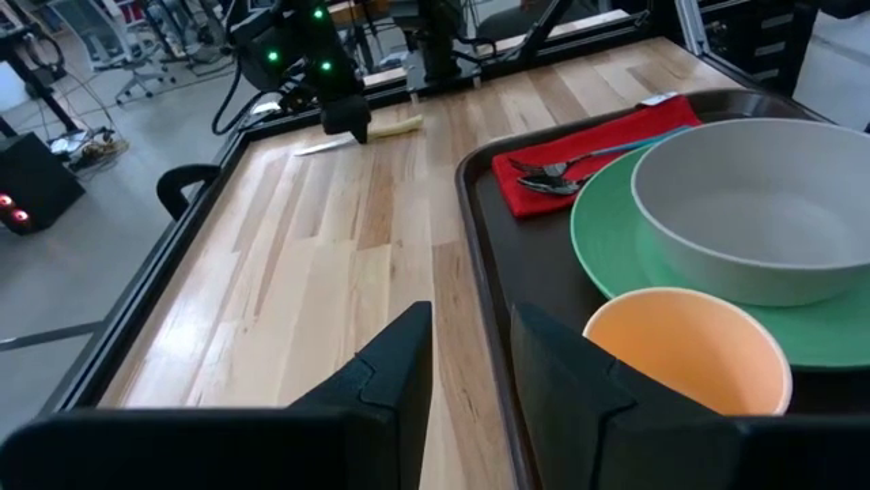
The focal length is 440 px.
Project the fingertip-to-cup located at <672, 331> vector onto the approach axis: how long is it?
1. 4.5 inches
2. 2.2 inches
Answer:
1
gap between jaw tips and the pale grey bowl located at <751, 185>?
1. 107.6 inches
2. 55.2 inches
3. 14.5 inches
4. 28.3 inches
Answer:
3
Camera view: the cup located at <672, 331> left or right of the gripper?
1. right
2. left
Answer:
1
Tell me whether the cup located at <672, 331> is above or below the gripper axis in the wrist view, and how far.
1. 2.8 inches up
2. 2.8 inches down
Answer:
2
